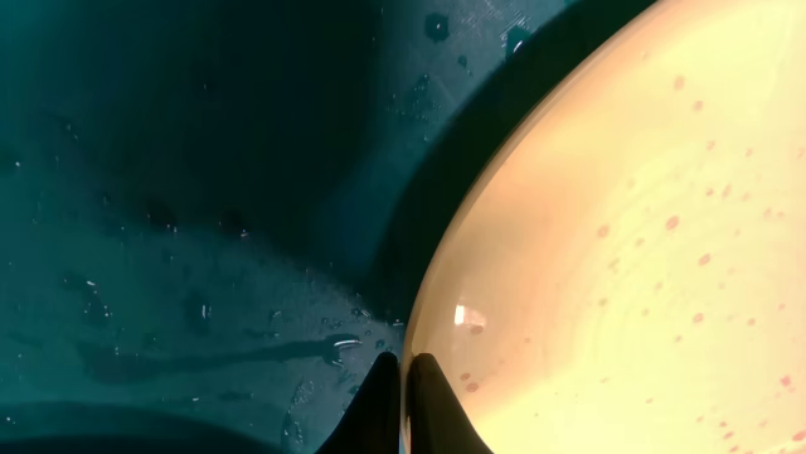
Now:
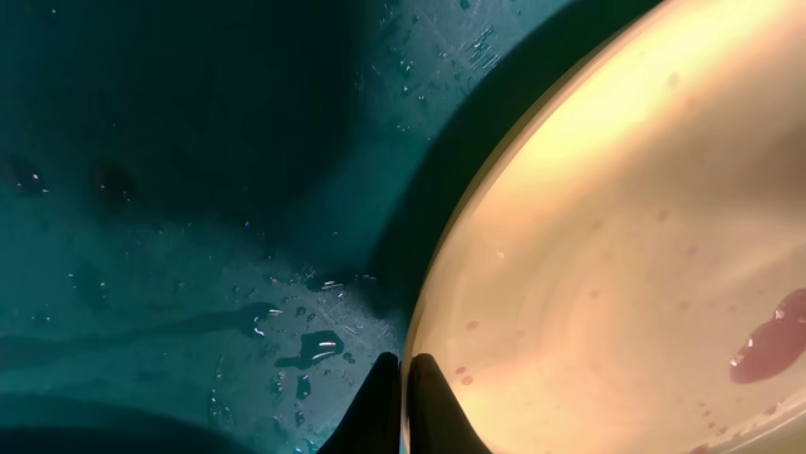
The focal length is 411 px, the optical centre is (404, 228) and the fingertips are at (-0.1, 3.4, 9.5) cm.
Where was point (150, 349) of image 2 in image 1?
[240, 372]
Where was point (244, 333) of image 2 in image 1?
[326, 361]
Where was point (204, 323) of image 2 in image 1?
[291, 350]
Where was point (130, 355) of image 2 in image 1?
[221, 376]
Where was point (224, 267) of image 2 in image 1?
[317, 301]
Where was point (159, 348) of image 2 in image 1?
[248, 371]
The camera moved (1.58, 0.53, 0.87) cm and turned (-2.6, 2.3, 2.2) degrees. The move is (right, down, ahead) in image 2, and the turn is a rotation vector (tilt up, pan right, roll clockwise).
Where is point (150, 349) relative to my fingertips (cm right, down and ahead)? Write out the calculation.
Match in image 1: (240, 372)
Lens distortion: small
Corrected for the turn = (240, 372) rotated by (2.6, -2.3, -2.2) degrees = (229, 360)
Parallax in x = 229 - 150 = 79 px
Pixels from centre = 229 - 404 = -175 px
Depth = (focal length · move right - pixels from centre · move ahead) / parallax = (411 · 1.58 - (-175) · 0.87) / 79 = (649.38 - (-152.25)) / 79 = 801.63 / 79 = 10.1 cm
Right of the camera = (x - centre x) · depth / focal length = (150 - 404) · 10.1 / 411 = -6.2 cm
Down from the camera = (y - centre y) · depth / focal length = (349 - 228) · 10.1 / 411 = 3.0 cm
Offset = (right, down, depth) - fingertips = (-6.2, 3.0, 10.1) - (-0.1, 3.4, 9.5) = (-6.1, -0.4, 0.6) cm
Between the fingers? no
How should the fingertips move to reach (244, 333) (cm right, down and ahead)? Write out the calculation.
Match in image 1: (326, 361)
Lens distortion: small
Corrected for the turn = (326, 361) rotated by (2.6, -2.3, -2.2) degrees = (315, 345)
Parallax in x = 315 - 244 = 71 px
Pixels from centre = 315 - 404 = -89 px
Depth = (focal length · move right - pixels from centre · move ahead) / parallax = (411 · 1.58 - (-89) · 0.87) / 71 = (649.38 - (-77.43)) / 71 = 726.81 / 71 = 10.2 cm
Right of the camera = (x - centre x) · depth / focal length = (244 - 404) · 10.2 / 411 = -4.0 cm
Down from the camera = (y - centre y) · depth / focal length = (333 - 228) · 10.2 / 411 = 2.6 cm
Offset = (right, down, depth) - fingertips = (-4.0, 2.6, 10.2) - (-0.1, 3.4, 9.5) = (-3.9, -0.8, 0.7) cm
Between the fingers? maybe
